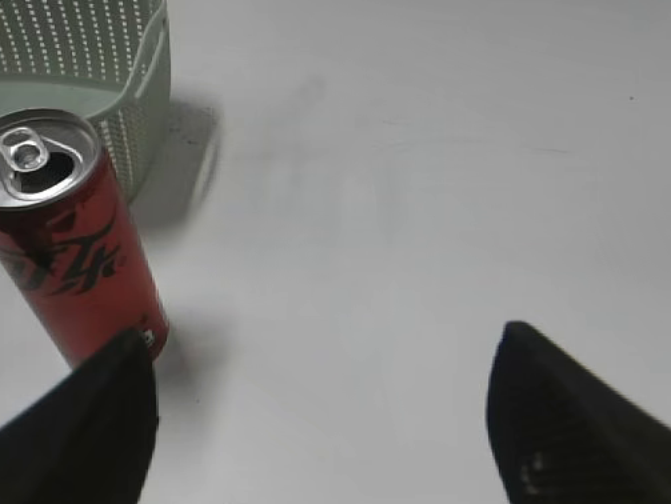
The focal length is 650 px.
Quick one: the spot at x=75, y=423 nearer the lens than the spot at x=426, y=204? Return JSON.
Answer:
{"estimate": true}
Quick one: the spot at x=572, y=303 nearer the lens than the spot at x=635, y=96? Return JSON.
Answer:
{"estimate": true}
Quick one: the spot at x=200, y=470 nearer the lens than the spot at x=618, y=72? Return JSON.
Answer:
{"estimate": true}
